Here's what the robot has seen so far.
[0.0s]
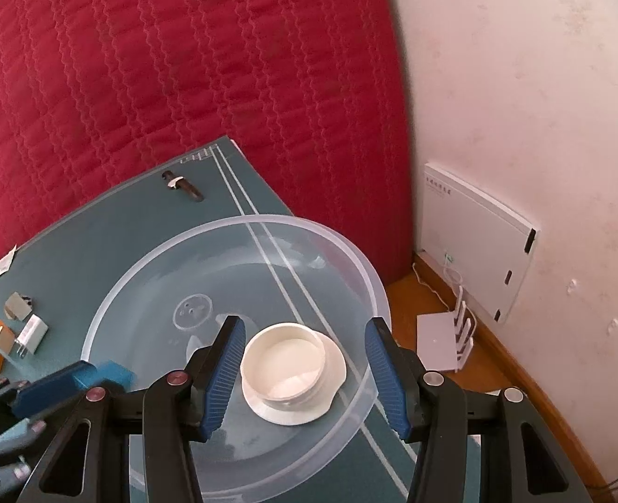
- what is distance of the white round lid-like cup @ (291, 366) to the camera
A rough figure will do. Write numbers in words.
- sixteen centimetres
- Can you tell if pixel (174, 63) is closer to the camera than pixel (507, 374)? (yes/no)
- yes
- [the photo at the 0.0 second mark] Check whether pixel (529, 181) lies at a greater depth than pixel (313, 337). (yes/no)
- yes
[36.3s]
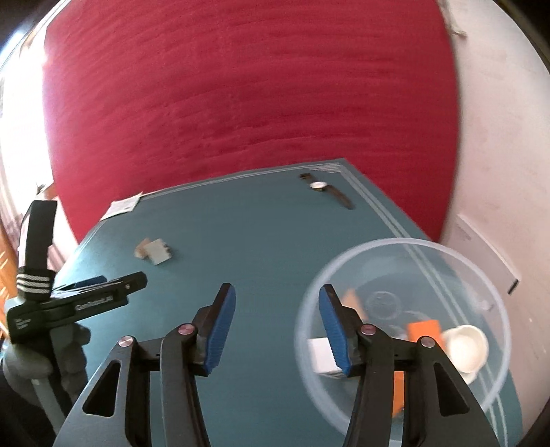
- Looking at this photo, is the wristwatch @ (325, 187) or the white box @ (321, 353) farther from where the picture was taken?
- the wristwatch
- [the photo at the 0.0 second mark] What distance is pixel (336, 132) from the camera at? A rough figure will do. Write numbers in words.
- sixty-eight centimetres
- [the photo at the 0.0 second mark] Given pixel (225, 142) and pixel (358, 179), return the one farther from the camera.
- pixel (358, 179)
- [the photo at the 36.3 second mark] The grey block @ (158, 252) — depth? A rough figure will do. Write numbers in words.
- twenty-nine centimetres
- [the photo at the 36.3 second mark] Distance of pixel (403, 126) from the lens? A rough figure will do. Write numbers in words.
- fifty-one centimetres
